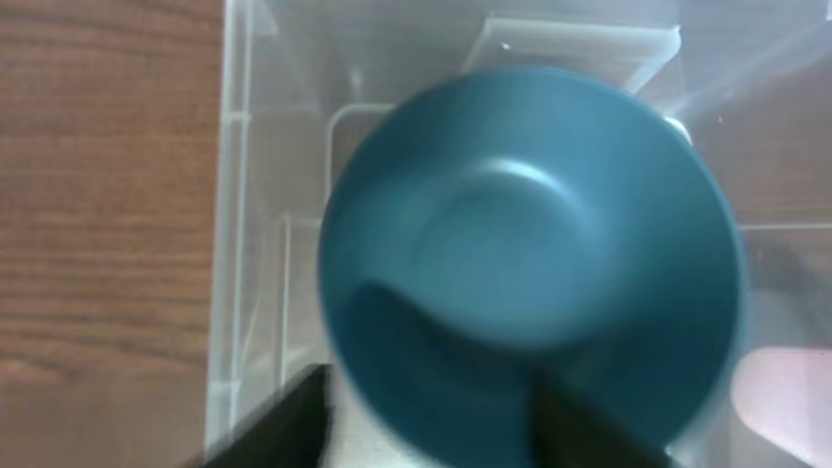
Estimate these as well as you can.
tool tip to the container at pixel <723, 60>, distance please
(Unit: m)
0.335

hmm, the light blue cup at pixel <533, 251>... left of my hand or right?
right

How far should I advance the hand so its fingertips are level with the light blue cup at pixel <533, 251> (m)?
0.127

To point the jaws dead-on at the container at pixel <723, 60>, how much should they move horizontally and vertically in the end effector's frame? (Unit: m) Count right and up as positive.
(0.217, 0.053)

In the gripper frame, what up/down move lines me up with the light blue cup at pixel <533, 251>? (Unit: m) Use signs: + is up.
-0.035

